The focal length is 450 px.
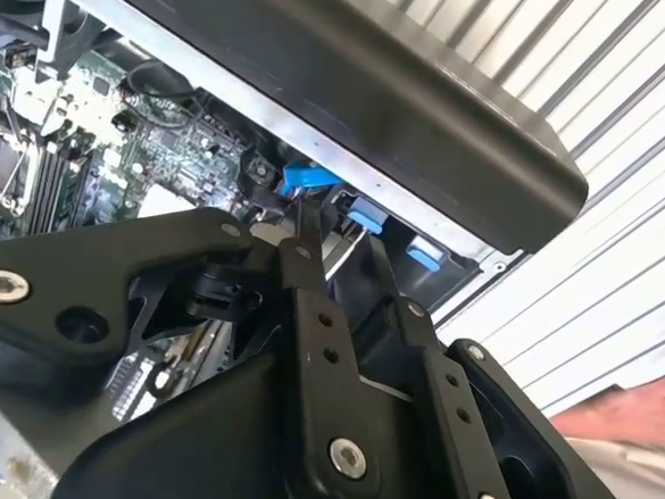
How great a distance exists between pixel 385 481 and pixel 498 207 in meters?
0.124

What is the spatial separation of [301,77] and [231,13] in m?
0.030

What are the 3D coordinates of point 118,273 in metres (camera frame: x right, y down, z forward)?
(-0.039, 0.004, 0.080)

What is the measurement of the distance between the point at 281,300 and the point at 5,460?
0.058 metres

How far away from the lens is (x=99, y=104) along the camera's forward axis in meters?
0.334

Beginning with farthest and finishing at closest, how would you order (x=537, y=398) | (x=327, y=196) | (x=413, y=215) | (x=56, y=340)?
1. (x=537, y=398)
2. (x=327, y=196)
3. (x=413, y=215)
4. (x=56, y=340)

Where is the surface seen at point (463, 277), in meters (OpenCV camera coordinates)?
(0.058, 0.013, 0.200)

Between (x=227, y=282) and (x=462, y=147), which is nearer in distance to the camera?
(x=227, y=282)

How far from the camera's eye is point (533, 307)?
0.401 metres

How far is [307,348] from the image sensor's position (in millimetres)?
83

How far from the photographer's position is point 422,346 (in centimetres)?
10.8

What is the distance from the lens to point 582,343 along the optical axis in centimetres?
41.6

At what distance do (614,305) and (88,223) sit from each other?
0.468 metres

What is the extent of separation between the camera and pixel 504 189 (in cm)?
16.6

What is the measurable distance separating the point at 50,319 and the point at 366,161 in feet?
0.410

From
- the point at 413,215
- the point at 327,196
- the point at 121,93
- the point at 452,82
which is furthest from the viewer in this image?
the point at 121,93

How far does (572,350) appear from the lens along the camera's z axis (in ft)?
1.388

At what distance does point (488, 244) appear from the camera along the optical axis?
0.181 m

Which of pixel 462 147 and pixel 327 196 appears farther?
pixel 327 196

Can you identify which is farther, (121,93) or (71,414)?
(121,93)

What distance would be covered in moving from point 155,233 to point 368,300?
6.7cm

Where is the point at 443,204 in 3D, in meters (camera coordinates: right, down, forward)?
(0.042, -0.017, 0.173)

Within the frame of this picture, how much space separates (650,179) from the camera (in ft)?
1.043
